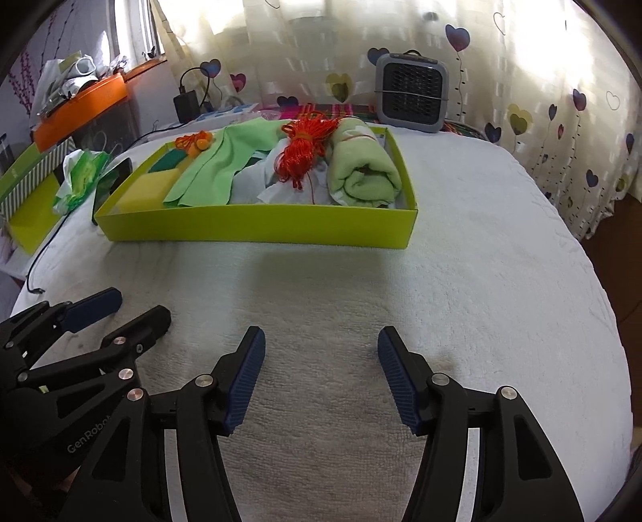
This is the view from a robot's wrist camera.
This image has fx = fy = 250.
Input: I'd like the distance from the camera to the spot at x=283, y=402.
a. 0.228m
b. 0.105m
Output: b. 0.105m
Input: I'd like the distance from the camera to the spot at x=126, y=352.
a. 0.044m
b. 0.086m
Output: b. 0.086m
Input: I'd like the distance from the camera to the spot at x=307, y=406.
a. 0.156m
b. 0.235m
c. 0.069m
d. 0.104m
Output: d. 0.104m
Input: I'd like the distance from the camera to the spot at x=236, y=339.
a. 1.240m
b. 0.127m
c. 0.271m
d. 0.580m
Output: b. 0.127m
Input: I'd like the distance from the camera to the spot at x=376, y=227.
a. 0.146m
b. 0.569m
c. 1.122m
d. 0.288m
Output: a. 0.146m
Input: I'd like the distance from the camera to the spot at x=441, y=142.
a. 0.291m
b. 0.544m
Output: a. 0.291m
